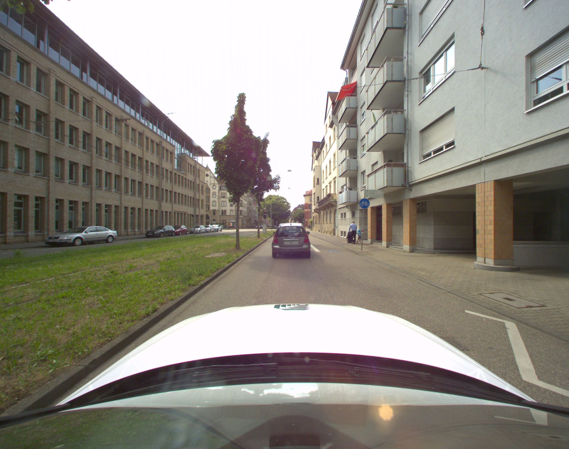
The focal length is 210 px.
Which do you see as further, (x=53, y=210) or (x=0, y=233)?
(x=53, y=210)

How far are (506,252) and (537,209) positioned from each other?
26.2 ft

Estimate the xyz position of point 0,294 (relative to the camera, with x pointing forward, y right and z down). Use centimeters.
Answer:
(436, -590, 145)

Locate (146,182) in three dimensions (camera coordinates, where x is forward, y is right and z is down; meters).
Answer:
(29.80, -19.86, -5.66)

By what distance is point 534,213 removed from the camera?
37.6ft

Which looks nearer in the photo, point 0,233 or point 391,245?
point 391,245

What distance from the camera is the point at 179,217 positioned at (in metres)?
39.0

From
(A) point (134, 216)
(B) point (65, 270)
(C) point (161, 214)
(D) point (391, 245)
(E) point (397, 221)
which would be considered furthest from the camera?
(C) point (161, 214)

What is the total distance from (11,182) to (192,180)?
29.9 meters

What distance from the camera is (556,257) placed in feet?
21.9

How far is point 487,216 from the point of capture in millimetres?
6790

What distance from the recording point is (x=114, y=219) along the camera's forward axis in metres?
24.8

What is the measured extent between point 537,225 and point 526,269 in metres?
8.14

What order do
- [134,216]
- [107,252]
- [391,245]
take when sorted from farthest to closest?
[134,216]
[391,245]
[107,252]

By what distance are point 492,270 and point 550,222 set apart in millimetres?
9309

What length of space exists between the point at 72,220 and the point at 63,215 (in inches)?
48.3

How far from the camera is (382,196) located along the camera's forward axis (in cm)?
1426

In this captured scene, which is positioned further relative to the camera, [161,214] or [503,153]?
[161,214]

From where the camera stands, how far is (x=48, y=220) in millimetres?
17528

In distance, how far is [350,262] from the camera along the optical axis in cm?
858

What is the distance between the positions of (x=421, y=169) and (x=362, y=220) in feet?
29.6

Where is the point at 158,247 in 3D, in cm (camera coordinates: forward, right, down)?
(1314, -803, 148)

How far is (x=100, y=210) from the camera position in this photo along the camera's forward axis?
74.0ft
